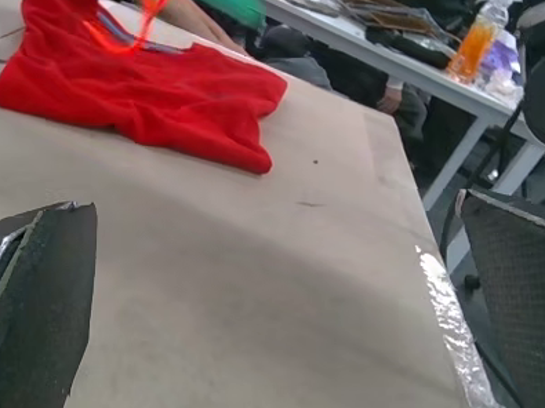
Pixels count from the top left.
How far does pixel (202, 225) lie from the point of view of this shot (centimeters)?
approx. 32.0 centimetres
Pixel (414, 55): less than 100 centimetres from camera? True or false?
false
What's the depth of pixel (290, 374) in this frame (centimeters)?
approx. 24.7 centimetres
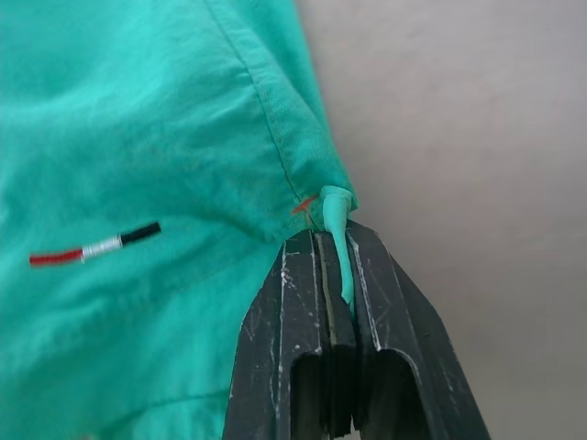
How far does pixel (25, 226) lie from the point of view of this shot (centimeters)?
approx. 11.5 centimetres
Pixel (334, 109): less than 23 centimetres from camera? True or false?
true
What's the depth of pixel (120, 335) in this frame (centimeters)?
approx. 10.5 centimetres
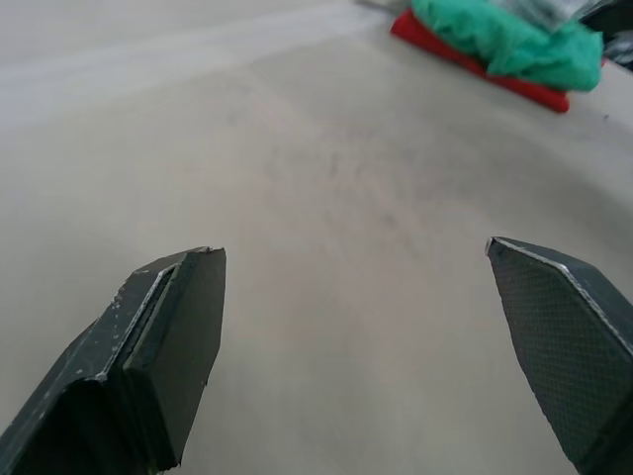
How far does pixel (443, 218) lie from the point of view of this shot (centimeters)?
approx. 23.8 centimetres
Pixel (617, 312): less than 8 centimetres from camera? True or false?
true
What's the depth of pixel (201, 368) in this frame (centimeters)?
approx. 7.7 centimetres
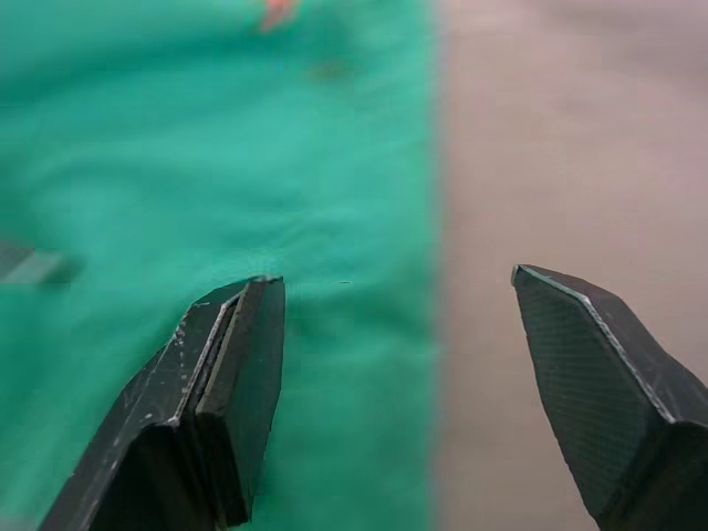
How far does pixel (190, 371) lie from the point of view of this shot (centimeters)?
approx. 6.1 centimetres
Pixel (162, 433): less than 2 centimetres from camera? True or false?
false
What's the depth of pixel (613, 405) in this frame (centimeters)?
approx. 6.2 centimetres
